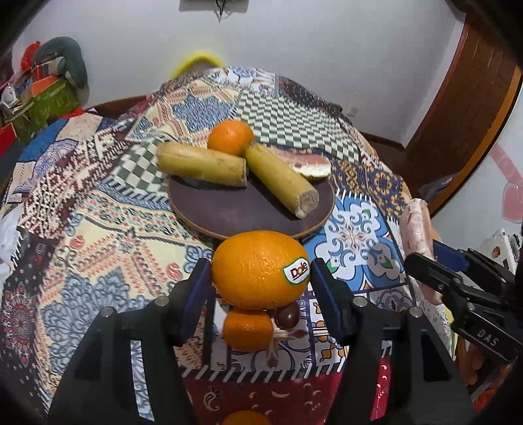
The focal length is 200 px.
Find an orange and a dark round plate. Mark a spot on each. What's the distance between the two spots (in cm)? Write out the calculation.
Orange: at (260, 269), depth ≈ 9.8 cm
Dark round plate: at (220, 211), depth ≈ 20.7 cm
Gap across the image ≈ 5.1 cm
Depth gap = 20.7 − 9.8 = 10.9 cm
Total distance = √(gap across the image² + depth gap²) = √(5.1² + 10.9²) = 12.0 cm
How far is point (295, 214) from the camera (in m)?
0.197
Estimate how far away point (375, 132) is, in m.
1.690
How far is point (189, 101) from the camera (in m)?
0.354
